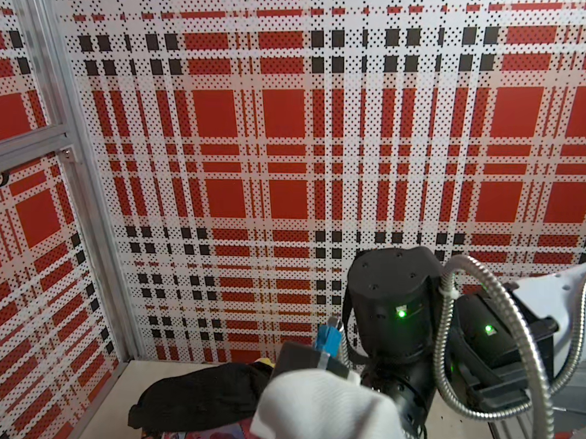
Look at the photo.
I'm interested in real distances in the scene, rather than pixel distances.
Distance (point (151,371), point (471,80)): 77.6 centimetres
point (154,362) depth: 78.3 centimetres
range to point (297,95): 58.5 centimetres
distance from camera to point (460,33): 51.8 centimetres
